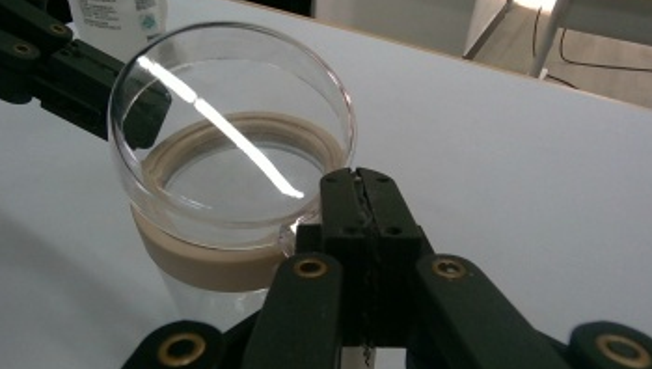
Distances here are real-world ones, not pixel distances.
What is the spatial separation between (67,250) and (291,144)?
0.17m

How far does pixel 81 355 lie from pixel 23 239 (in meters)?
0.10

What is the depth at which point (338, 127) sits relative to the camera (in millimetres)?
162

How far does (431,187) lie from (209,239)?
0.663 ft

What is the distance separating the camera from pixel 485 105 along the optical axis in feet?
1.17

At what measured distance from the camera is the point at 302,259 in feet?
0.24

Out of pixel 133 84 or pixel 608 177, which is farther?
pixel 608 177

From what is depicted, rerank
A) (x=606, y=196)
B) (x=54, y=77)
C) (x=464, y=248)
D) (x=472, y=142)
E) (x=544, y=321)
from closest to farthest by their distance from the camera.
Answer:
(x=54, y=77) < (x=544, y=321) < (x=464, y=248) < (x=606, y=196) < (x=472, y=142)

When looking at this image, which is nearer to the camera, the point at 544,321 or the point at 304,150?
the point at 304,150

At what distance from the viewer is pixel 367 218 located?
87 mm

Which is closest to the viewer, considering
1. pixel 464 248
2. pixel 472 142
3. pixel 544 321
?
pixel 544 321

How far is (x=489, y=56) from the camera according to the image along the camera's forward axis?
1864 millimetres

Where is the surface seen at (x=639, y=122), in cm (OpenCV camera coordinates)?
(26.3, -5.3, 34.1)

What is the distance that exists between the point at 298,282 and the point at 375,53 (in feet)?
1.31

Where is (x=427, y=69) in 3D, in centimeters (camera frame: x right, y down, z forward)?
(10.1, -11.4, 40.3)

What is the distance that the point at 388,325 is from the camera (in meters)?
0.08

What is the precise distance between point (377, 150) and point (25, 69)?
222mm

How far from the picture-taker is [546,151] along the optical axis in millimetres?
309

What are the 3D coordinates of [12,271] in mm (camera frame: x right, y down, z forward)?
(-178, 49, 225)

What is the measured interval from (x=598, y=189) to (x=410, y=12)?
1.56m

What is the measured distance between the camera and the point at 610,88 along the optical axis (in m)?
1.68

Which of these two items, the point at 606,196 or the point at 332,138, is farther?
the point at 606,196

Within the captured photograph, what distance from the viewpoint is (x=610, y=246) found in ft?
0.80
